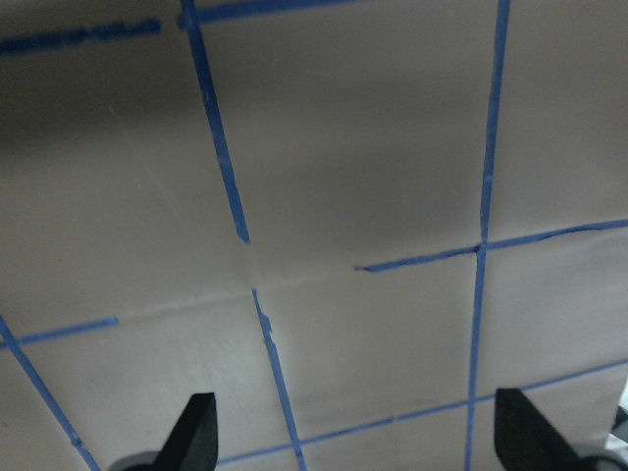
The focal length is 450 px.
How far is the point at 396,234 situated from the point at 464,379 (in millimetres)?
210

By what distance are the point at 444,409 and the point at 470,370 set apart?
60mm

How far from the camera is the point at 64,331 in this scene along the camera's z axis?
409 mm

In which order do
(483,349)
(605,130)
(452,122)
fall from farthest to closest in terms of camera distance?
(483,349)
(605,130)
(452,122)

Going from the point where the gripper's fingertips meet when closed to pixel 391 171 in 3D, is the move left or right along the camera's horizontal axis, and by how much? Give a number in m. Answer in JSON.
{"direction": "right", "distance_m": 0.052}

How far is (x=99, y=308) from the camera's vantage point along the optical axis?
405 millimetres

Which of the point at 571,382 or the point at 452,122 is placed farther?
the point at 571,382

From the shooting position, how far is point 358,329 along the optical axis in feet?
1.512

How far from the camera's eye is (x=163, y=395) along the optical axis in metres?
0.456

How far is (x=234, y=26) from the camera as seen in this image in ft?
1.083

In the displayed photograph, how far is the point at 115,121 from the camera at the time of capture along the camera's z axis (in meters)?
0.343

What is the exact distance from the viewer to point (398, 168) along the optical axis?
39.6 centimetres

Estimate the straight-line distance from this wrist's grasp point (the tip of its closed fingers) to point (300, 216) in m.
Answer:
0.252

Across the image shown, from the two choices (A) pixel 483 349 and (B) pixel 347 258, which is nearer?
(B) pixel 347 258

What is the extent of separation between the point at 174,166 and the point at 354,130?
150 millimetres

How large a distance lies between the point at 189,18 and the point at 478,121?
245 millimetres

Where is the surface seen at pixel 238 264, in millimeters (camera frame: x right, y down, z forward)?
(-72, 27, 410)

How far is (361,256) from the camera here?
16.79 inches

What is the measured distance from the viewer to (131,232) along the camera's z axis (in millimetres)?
381

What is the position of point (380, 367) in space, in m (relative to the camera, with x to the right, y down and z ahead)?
(0.066, 0.142, 0.487)

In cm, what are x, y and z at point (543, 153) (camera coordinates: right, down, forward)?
(20.4, -7.4, 41.2)

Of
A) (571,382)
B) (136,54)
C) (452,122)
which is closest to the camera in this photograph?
(136,54)

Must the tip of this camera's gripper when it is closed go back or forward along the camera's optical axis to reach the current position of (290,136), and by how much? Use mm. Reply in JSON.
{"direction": "forward", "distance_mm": 209}

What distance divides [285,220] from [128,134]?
0.143m

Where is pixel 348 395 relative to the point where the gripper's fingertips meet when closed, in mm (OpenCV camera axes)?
(22, 118, 336)

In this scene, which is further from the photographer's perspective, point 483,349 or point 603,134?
point 483,349

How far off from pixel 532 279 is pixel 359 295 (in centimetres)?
18.3
